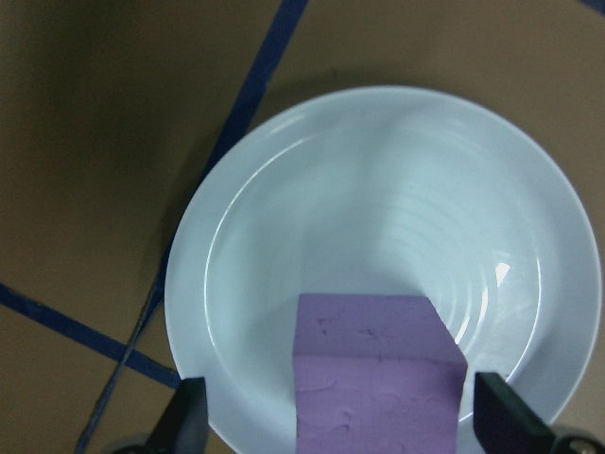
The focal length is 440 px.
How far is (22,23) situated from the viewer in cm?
19.3

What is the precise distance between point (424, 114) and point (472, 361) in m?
0.120

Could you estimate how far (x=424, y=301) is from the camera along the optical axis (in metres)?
0.202

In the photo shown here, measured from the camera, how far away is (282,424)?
0.721ft

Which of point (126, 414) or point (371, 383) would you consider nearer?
point (371, 383)

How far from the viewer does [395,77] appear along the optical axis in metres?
0.192

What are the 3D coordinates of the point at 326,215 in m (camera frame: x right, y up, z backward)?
(0.009, 0.005, -0.202)

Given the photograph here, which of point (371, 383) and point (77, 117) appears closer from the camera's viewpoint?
point (371, 383)

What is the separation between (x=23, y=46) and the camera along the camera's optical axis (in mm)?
194

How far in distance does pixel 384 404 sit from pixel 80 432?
0.563 feet

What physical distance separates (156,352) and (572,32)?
242mm

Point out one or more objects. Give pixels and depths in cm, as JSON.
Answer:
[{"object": "white plate", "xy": [378, 189], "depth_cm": 19.9}, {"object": "purple block", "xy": [374, 375], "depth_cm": 15.4}]

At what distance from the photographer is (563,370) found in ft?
0.666

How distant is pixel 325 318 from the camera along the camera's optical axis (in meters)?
0.184

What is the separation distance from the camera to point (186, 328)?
20.4 centimetres

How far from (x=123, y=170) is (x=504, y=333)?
0.642ft

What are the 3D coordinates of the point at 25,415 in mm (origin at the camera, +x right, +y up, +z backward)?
(-149, -100, -230)
